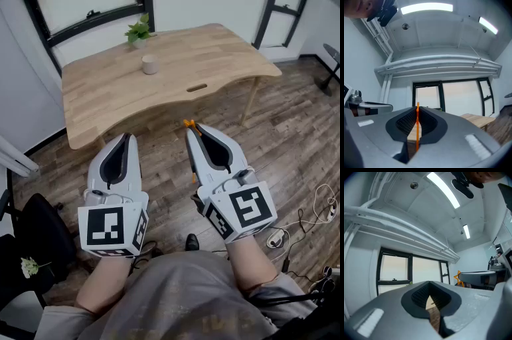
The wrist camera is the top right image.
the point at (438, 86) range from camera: 5.1 ft.
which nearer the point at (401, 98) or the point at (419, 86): The point at (401, 98).
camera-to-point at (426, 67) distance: 3.9 ft.
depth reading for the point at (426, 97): 4.9 ft.
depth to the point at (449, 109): 4.4 ft.
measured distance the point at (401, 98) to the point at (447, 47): 7.9 ft.
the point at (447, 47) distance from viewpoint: 5.5 ft.
